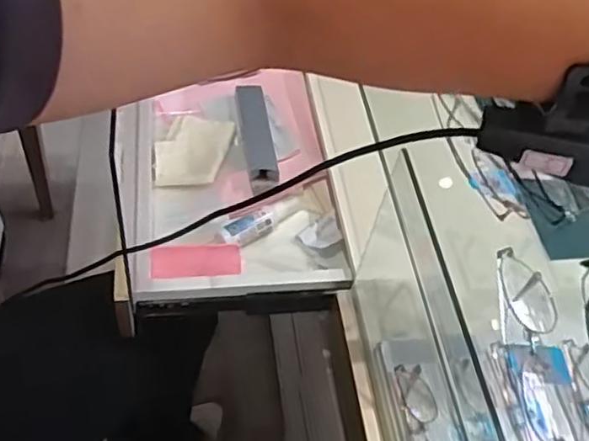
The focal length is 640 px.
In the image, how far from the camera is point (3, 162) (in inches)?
62.96

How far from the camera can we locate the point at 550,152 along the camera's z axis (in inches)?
13.40

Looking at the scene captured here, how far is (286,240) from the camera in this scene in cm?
78.1

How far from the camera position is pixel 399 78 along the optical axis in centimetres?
32.0

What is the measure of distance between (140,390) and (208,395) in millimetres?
548

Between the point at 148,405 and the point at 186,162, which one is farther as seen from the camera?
the point at 186,162

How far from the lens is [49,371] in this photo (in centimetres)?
67.5

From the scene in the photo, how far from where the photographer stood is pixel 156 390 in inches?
28.81

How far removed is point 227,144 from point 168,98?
0.393ft

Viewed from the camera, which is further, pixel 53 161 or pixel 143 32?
pixel 53 161

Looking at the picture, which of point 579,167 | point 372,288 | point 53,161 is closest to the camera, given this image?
point 579,167

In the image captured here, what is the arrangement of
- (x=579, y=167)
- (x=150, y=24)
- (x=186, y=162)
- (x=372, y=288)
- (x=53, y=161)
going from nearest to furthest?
(x=150, y=24) < (x=579, y=167) < (x=372, y=288) < (x=186, y=162) < (x=53, y=161)

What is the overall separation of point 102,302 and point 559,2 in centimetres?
61.3

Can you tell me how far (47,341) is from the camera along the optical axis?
694mm

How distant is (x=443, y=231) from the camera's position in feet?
2.455

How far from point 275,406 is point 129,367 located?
0.557 metres

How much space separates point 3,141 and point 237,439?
951mm

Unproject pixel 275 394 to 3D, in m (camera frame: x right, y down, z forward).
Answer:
(-0.037, 0.334, 1.232)

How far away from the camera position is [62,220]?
1.544m

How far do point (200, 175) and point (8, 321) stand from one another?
11.19 inches

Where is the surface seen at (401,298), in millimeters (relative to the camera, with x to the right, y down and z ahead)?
(112, 82, 679)

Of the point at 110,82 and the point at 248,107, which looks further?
the point at 248,107

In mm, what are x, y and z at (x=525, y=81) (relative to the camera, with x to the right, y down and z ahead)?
(106, -64, 302)
